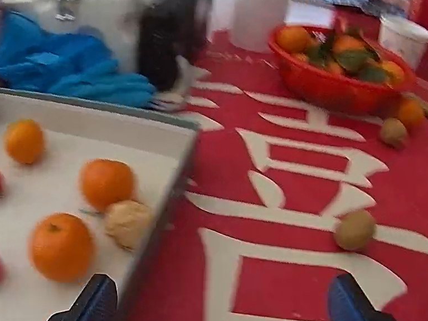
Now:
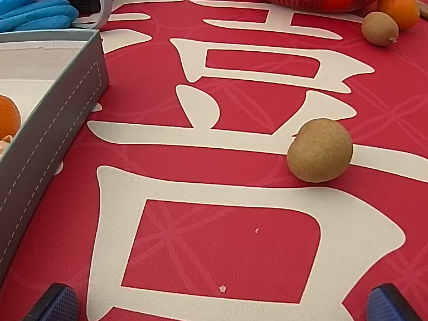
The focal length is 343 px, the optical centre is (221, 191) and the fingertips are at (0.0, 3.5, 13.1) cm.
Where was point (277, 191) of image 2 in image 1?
[326, 255]
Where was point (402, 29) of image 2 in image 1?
[410, 131]
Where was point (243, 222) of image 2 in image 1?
[306, 274]
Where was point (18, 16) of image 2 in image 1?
[108, 85]
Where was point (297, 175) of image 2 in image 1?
[340, 245]
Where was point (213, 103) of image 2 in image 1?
[277, 189]
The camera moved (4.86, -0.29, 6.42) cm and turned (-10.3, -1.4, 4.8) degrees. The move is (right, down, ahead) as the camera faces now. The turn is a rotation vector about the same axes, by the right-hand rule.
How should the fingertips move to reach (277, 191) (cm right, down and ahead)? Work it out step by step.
Match in image 1: (326, 255)
Lens distortion: too large to triangulate
Estimated depth ≈ 14.1 cm
Right of the camera = (x − centre x) × depth / focal length = (277 − 221) × 14.1 / 343 = 2.3 cm
Down from the camera = (y − centre y) × depth / focal length = (191 − 191) × 14.1 / 343 = 0.0 cm
From the fingertips = (right, down, depth) − fingertips = (2.3, 0.0, 14.1) − (0.0, 3.5, 13.1) = (2.3, -3.5, 1.0) cm
Between the fingers? no
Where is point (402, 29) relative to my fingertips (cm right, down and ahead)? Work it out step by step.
Match in image 1: (410, 131)
Lens distortion: too large to triangulate
Estimated depth ≈ 23.0 cm
Right of the camera ≈ 14.9 cm
Down from the camera ≈ -13.3 cm
From the fingertips = (right, down, depth) − fingertips = (14.9, -13.3, 23.0) − (0.0, 3.5, 13.1) = (14.9, -16.8, 9.9) cm
Between the fingers? no
